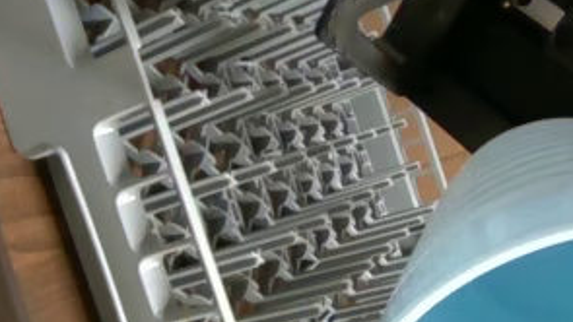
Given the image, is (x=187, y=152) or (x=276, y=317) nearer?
(x=276, y=317)

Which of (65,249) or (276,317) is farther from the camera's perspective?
(276,317)

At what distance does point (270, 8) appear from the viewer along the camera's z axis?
2.092ft

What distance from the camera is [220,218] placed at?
19.66 inches

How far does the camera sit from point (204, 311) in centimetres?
35.5

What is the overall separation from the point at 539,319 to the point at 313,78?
1.918 feet

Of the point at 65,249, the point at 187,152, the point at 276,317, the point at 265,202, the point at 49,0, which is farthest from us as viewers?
the point at 265,202

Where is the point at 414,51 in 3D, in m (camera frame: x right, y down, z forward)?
(0.049, -0.042, 0.235)

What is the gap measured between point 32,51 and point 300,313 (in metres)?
0.241

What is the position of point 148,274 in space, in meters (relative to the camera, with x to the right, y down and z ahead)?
(-0.075, 0.063, 0.364)

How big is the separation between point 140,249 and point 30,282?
0.209 feet

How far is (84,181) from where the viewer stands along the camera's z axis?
14.55 inches

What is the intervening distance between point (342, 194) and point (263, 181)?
0.102 meters

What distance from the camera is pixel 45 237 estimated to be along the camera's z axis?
0.387 meters

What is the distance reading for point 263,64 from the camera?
639 mm

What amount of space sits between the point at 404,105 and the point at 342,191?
0.187 m

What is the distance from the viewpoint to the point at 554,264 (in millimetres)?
128

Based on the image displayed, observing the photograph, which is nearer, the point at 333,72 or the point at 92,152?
the point at 92,152

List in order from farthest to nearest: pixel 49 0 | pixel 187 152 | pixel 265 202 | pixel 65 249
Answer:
pixel 265 202
pixel 187 152
pixel 65 249
pixel 49 0

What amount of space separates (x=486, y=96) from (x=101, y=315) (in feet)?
0.882

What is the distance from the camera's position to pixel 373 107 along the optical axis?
77.9cm

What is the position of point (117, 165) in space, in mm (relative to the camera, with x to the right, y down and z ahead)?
(-93, 3, 367)

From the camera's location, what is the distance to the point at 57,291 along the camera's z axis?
0.383 metres
